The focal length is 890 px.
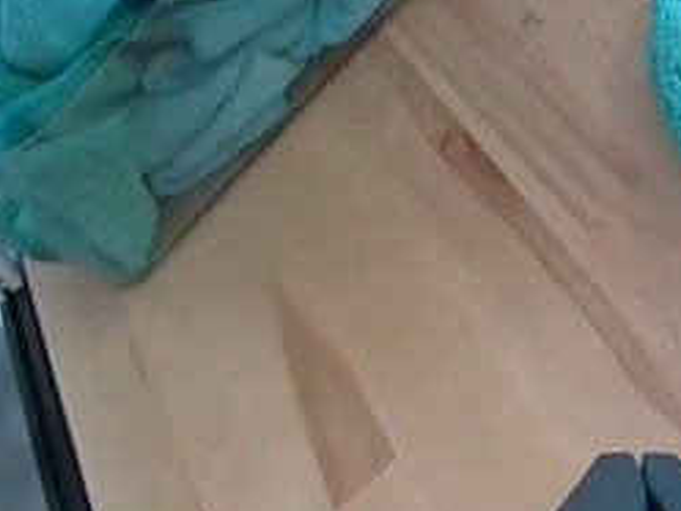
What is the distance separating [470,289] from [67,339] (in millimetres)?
235

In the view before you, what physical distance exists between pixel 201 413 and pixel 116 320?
0.088 metres

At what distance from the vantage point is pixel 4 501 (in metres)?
1.914

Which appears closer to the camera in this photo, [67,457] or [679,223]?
[679,223]

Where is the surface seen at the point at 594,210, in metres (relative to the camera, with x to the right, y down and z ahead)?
(0.091, -0.017, 0.314)

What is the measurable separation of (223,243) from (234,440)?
10.2 cm

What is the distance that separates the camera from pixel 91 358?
0.463 meters

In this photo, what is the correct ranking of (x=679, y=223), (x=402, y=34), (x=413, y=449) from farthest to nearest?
(x=402, y=34), (x=413, y=449), (x=679, y=223)

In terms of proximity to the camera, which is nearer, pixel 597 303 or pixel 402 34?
pixel 597 303

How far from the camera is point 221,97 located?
17.01 inches

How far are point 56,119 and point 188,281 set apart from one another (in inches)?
3.41

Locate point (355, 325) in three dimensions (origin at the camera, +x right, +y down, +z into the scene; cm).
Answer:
(0.7, 2.8, 36.3)

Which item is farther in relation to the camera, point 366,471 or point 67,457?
point 67,457

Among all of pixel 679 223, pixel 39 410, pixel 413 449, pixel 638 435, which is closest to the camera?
pixel 638 435

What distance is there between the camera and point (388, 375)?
0.341 m

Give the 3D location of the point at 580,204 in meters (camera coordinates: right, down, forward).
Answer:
(0.087, -0.019, 0.319)

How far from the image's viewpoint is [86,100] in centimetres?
41.2

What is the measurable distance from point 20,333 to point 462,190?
0.268 m

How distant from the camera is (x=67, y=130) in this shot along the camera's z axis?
1.373 feet

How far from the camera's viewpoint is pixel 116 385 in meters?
0.441

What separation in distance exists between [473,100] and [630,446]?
0.171 m

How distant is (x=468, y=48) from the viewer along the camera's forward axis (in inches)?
15.46

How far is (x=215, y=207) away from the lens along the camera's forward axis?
0.455 m
